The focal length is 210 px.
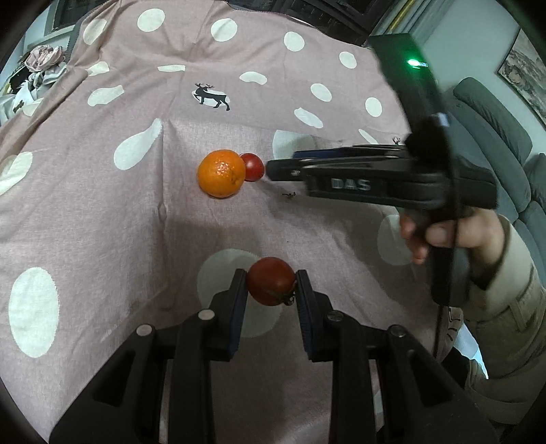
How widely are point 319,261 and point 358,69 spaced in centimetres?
66.6

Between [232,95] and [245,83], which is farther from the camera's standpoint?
[245,83]

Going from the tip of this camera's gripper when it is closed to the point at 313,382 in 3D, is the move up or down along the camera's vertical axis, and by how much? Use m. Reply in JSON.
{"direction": "down", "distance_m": 0.081}

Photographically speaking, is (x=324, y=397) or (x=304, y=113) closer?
(x=324, y=397)

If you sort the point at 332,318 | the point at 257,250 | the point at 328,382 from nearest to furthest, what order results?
the point at 332,318 → the point at 328,382 → the point at 257,250

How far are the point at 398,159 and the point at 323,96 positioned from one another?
19.71 inches

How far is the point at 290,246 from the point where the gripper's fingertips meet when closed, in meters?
0.062

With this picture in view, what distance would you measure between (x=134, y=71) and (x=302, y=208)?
16.40 inches

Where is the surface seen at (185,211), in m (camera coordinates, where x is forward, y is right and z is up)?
(0.157, -0.071, 0.009)

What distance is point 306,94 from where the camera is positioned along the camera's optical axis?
1.517 ft

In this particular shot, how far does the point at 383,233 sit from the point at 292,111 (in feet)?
0.950

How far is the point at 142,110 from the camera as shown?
0.209m

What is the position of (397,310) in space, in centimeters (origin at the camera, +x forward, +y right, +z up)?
(18.3, 13.3, -9.4)

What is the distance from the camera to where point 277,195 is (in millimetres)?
221

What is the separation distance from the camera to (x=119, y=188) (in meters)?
0.146

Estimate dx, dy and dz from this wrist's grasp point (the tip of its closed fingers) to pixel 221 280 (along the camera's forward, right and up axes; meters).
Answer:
(0.014, -0.037, -0.006)

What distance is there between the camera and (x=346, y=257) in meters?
0.205

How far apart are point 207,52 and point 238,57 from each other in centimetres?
8.0

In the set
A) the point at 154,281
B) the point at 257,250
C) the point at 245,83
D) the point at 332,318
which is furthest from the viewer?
the point at 245,83

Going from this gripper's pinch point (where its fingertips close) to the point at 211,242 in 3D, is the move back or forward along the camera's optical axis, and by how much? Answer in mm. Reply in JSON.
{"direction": "forward", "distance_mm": 29}

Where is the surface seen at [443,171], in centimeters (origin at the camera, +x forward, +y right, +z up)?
(8.1, 8.9, 2.8)

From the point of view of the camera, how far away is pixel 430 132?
0.259 feet

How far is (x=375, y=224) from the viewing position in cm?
23.5

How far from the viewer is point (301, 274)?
0.366 feet

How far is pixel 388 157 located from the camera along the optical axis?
117 millimetres

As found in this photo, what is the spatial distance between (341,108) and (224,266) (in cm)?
55.3
